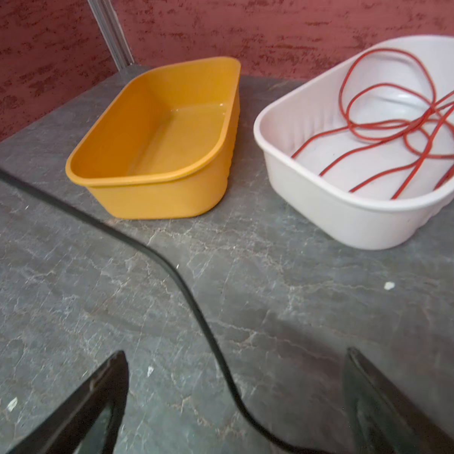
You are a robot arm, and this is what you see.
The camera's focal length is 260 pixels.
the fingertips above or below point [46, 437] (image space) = above
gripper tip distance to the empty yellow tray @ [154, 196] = 17.0 cm
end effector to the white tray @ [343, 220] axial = 10.1 cm
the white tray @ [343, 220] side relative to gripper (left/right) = right
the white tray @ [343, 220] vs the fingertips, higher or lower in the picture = higher
